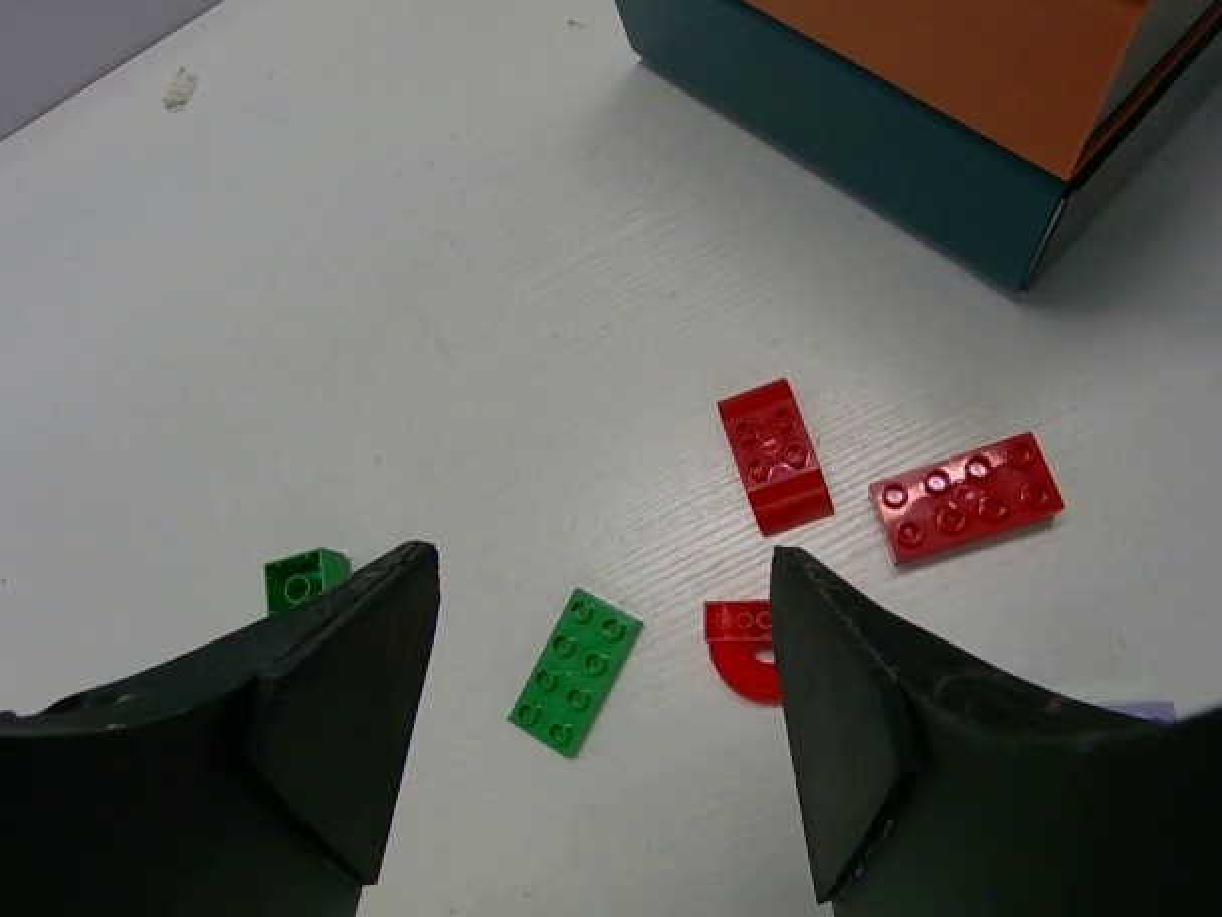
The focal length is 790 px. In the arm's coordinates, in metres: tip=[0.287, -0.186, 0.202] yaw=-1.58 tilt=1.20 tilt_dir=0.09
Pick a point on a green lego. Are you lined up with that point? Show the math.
Green lego: pixel (583, 658)
Going straight down, the gripper lands at: (720, 646)
Error right in the image ≈ -0.058 m
Error up in the image ≈ -0.004 m
Image right, in the arm's axes = (cos(yaw), sin(yaw)) = (cos(-1.58), sin(-1.58)) = (-0.009, -1.000)
Image up, in the arm's axes = (-sin(yaw), cos(yaw)) = (1.000, -0.009)
Move = error right × image right + error up × image up = -0.058 × (-0.009, -1.000) + (-0.004) × (1.000, -0.009) = (-0.003, 0.058) m
Goal = tip + move = (0.287, -0.186) + (-0.003, 0.058) = (0.284, -0.128) m
Length of the move = √((-0.003)² + 0.058²) = 0.058 m
Lined up (within 0.02 m)? 0.058 ≥ 0.02, so no
